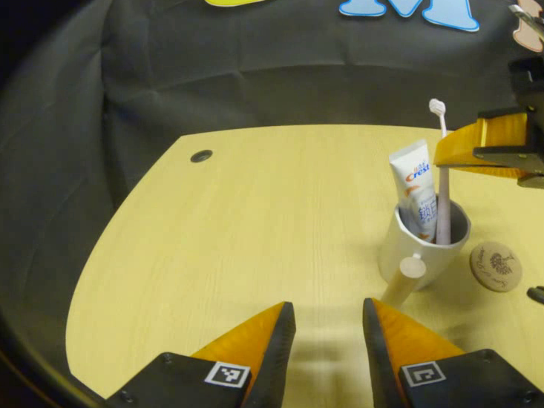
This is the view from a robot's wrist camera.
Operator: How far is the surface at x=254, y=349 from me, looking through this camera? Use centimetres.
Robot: 8.8
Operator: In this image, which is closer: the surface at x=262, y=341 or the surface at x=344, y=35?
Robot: surface at x=262, y=341
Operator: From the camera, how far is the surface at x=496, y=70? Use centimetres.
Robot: 30.6
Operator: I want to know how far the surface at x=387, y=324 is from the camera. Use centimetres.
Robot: 9.6
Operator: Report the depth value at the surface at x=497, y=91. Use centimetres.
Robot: 35.1
